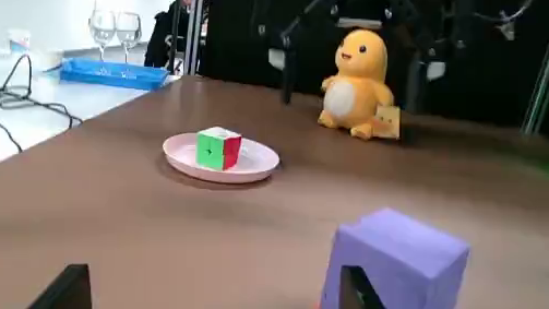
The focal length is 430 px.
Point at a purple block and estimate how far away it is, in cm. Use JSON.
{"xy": [415, 263], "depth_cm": 22.2}
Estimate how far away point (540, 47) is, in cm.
131.5
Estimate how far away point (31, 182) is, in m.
0.517
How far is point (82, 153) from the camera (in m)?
0.636
